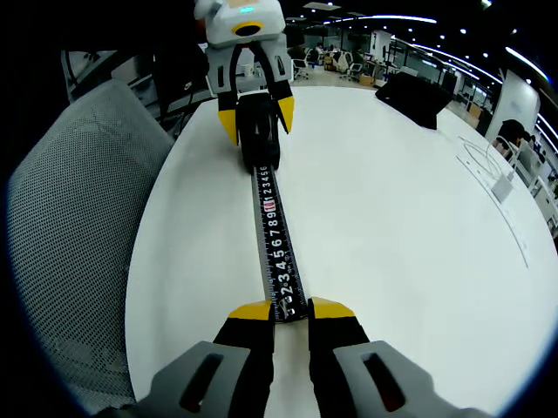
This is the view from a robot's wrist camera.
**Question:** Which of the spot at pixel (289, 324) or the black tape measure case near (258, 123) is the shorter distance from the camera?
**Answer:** the spot at pixel (289, 324)

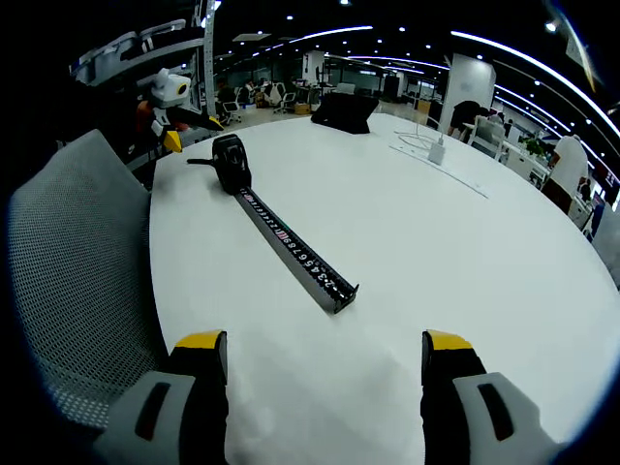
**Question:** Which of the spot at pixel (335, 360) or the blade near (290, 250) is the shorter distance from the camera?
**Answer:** the spot at pixel (335, 360)

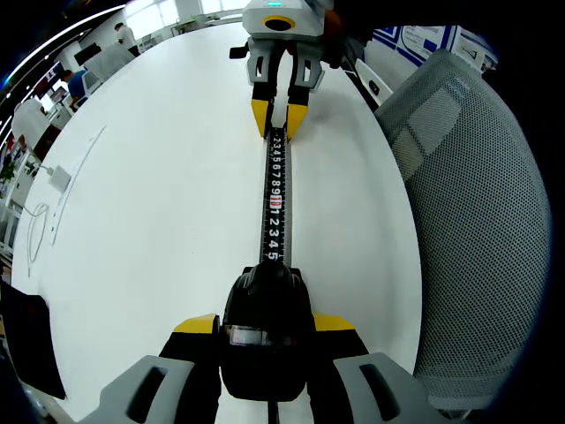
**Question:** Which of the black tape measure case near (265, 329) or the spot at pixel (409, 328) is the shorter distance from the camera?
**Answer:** the black tape measure case near (265, 329)

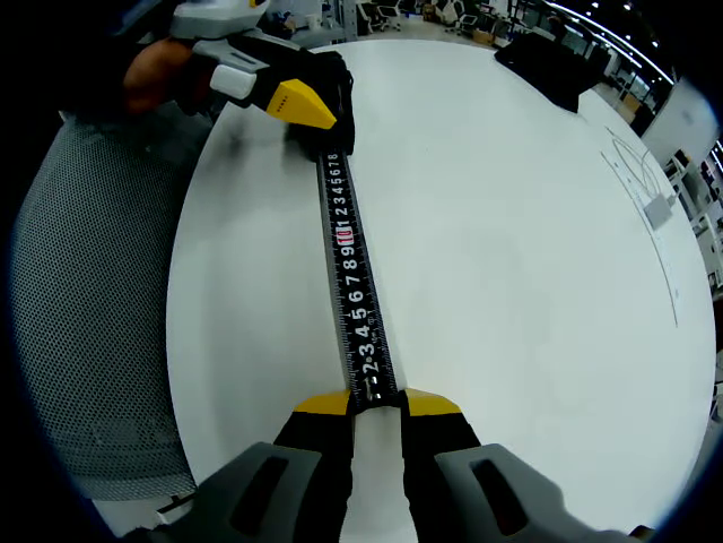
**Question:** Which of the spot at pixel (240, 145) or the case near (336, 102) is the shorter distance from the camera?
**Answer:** the case near (336, 102)

